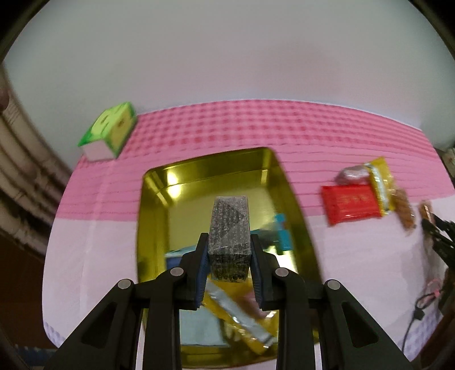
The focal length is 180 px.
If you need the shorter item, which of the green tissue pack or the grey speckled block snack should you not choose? the green tissue pack
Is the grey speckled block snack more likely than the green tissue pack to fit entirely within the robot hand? yes
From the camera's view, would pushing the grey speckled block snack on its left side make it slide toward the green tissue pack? no
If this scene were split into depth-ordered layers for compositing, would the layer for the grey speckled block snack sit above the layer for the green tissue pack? yes
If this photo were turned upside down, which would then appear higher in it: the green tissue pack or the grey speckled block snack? the grey speckled block snack
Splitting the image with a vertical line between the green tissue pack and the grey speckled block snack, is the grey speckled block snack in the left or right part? right
